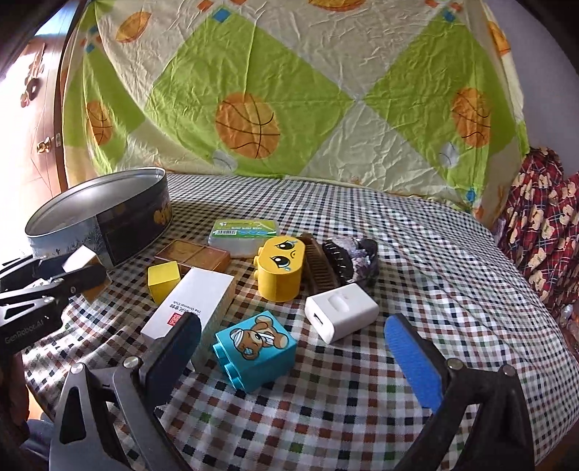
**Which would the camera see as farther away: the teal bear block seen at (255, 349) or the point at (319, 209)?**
the point at (319, 209)

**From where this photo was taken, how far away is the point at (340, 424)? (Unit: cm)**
9.4 cm

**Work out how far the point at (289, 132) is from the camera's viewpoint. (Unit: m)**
0.459 m

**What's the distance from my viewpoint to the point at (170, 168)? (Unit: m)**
0.545 m

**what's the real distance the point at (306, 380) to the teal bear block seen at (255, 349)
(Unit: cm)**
4.4 cm

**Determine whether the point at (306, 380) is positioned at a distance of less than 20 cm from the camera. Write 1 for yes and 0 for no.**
1

